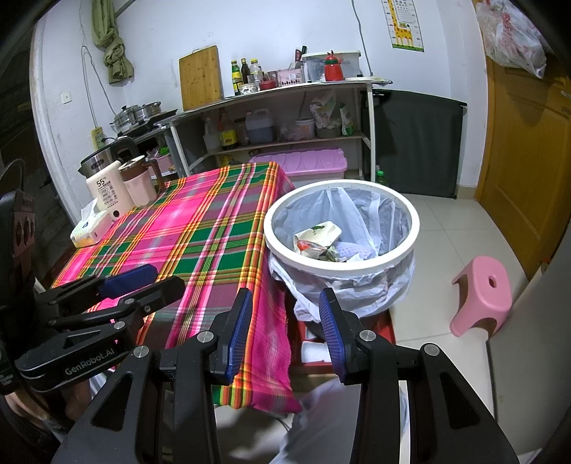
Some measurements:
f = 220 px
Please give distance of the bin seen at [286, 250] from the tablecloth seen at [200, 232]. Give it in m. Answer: 0.175
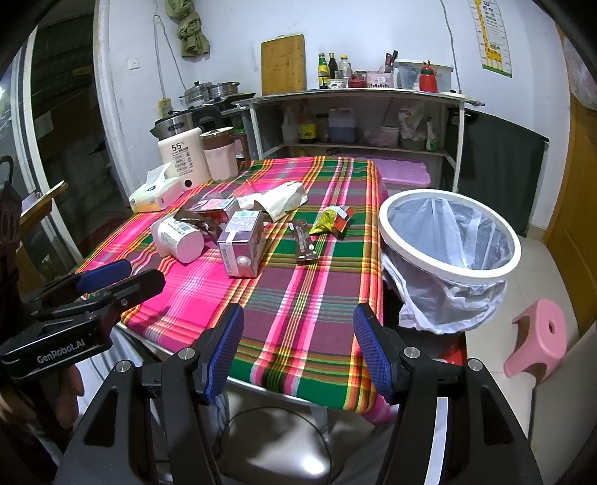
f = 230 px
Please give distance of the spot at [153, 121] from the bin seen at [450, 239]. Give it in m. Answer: 1.690
